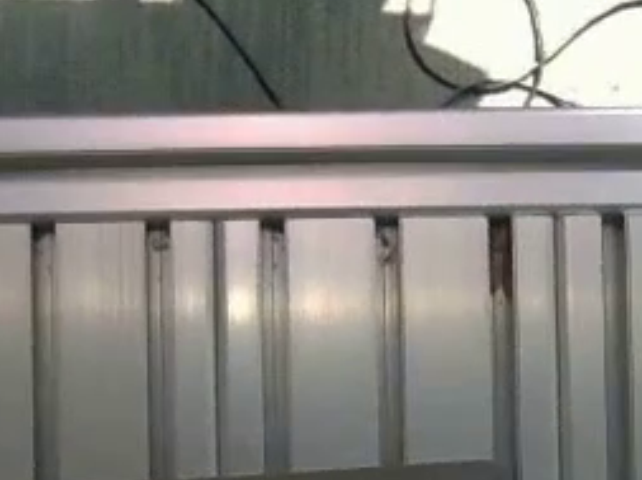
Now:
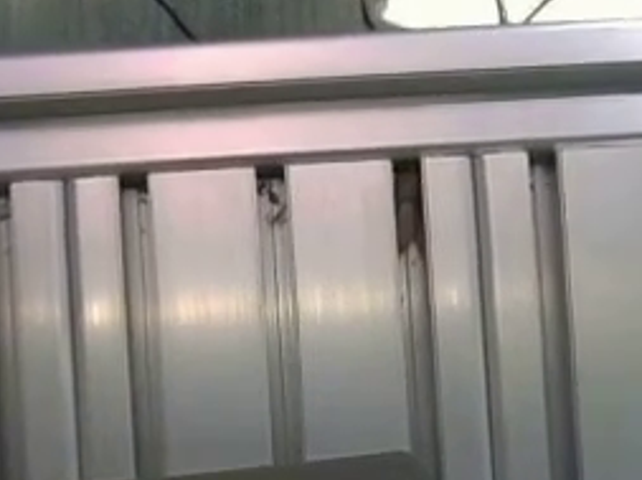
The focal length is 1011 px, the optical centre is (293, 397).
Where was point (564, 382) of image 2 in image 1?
[622, 408]
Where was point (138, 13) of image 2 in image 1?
[191, 26]
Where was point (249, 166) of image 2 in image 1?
[370, 216]
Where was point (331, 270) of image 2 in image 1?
[433, 305]
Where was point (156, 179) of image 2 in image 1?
[291, 223]
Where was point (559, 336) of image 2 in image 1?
[620, 370]
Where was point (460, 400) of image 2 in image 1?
[536, 419]
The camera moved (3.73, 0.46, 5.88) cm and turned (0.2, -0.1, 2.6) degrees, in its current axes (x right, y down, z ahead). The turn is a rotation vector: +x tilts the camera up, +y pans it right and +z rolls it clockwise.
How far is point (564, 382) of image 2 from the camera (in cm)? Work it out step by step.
In image 1: (622, 408)
Lens distortion: small
With the camera's turn undone = (622, 408) rotated by (-0.2, 0.1, -2.6) degrees = (624, 397)
Parallax in x = 624 - 564 = 60 px
Pixels from centre = 624 - 293 = 331 px
Depth = (focal length · move right - pixels from centre · move ahead) / parallax = (1011 · 3.73 - 331 · 5.88) / 60 = (3771.03 - 1946.28) / 60 = 1824.75 / 60 = 30.4 cm
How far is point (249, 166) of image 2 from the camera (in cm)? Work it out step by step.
In image 1: (370, 216)
Lens distortion: small
With the camera's turn undone = (370, 216) rotated by (-0.2, 0.1, -2.6) degrees = (364, 216)
Parallax in x = 364 - 249 = 115 px
Pixels from centre = 364 - 293 = 71 px
Depth = (focal length · move right - pixels from centre · move ahead) / parallax = (1011 · 3.73 - 71 · 5.88) / 115 = (3771.03 - 417.48) / 115 = 3353.55 / 115 = 29.2 cm
